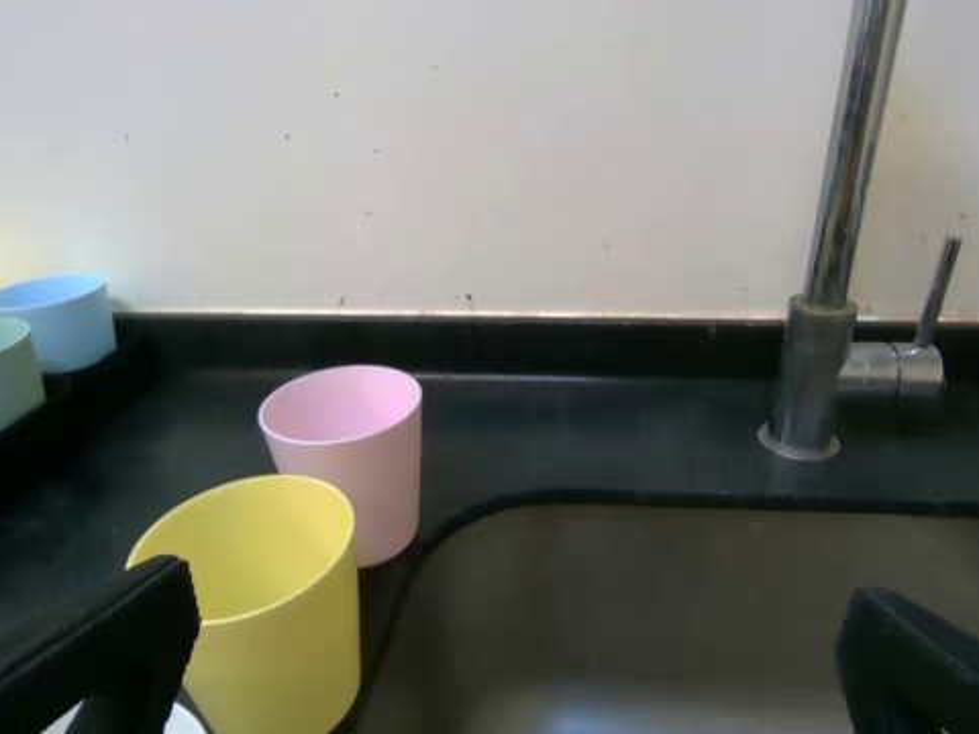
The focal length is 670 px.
Query: How far should I advance the hand so its fingertips are level with the yellow cup @ column 249, row 592? Measure in m.
Result: Approx. 0.124 m.
Query: The tap — how far ahead of the fingertips along the approach axis? Measure in m.
Result: Approx. 0.279 m.
Query: Distance the end effector must still advance to draw level with the pink cup @ column 343, row 457? Measure in m.
Result: Approx. 0.171 m.
Query: Which way is the tap, left or right of the gripper jaws?
Result: Right.
